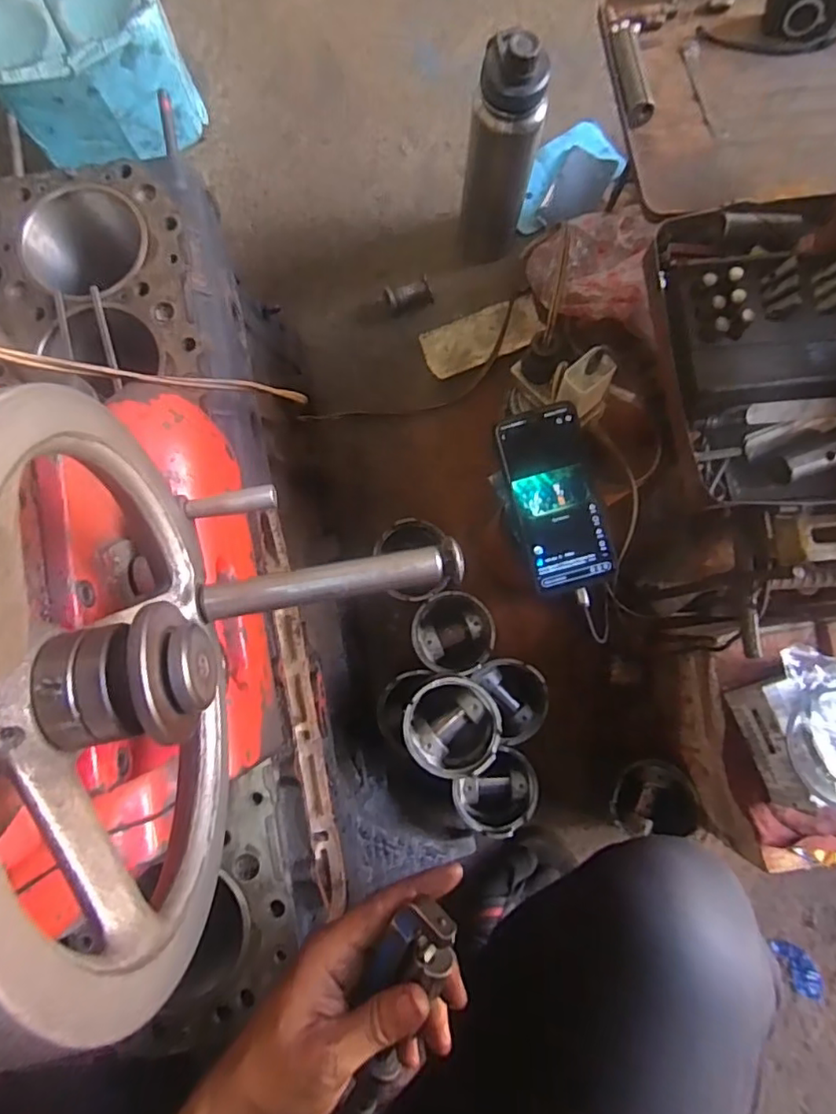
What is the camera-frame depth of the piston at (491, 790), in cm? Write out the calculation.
Opposite edges: (462, 822), (535, 771)
Actual size across the line of sight ≈ 10.1 cm
Apparent size = √((535 − 462)² + (822 − 771)²) = 89 px
Focal length ≈ 580 px
Distance from the camera = focal length × actual size ÷ apparent size = 580 × 10.1 ÷ 89 = 65.8 cm
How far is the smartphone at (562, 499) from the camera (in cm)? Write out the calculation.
Opposite edges: (528, 412), (577, 590)
Actual size across the line of sight ≈ 17.1 cm
Apparent size = √((577 − 528)² + (590 − 412)²) = 185 px
Distance from the camera = focal length × actual size ÷ apparent size = 580 × 17.1 ÷ 185 = 53.6 cm
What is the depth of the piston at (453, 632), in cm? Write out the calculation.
Opposite edges: (410, 632), (496, 632)
Actual size across the line of sight ≈ 10.2 cm
Apparent size = 496 − 410 = 86 px
Distance from the camera = focal length × actual size ÷ apparent size = 580 × 10.2 ÷ 86 = 68.8 cm
